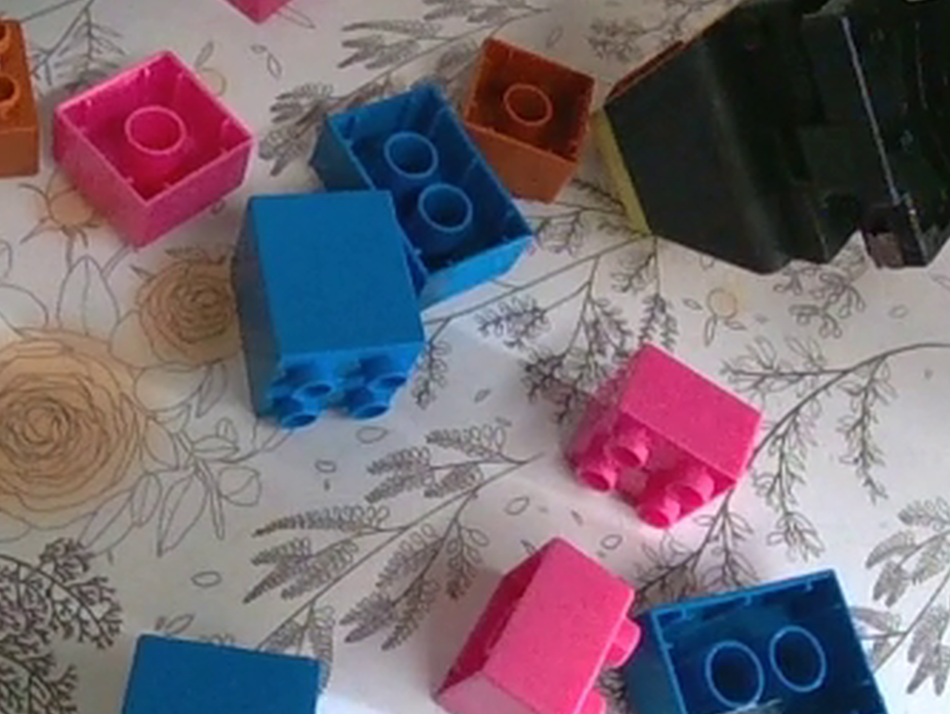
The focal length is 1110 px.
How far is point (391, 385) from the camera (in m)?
0.24
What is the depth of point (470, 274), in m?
0.26
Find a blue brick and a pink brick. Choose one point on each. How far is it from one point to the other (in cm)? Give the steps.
Blue brick: at (738, 675), depth: about 22.8 cm
Pink brick: at (556, 630), depth: about 20.8 cm
Gap across the image: about 4.3 cm
Depth gap = 22.8 - 20.8 = 2.0 cm
Straight-line distance = sqrt(gap across the image^2 + depth gap^2) = sqrt(4.3^2 + 2.0^2) = 4.7 cm
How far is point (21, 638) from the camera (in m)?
0.21
